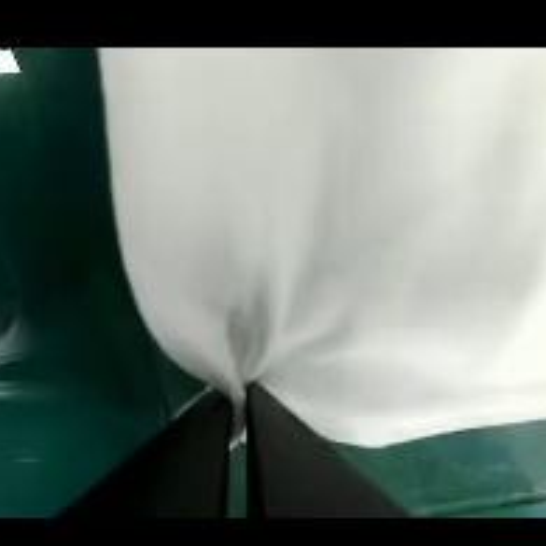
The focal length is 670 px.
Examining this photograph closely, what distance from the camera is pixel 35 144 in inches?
5.76

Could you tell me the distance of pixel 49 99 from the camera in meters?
0.142

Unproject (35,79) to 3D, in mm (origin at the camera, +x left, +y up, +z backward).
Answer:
(50, 40, -139)

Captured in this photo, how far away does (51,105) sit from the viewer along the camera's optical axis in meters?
0.143

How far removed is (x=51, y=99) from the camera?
142 millimetres

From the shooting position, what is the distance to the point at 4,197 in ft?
0.495

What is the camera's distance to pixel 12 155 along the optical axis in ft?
0.480

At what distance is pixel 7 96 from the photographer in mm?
140

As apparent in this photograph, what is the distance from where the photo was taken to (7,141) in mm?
145

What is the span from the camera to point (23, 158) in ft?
0.483
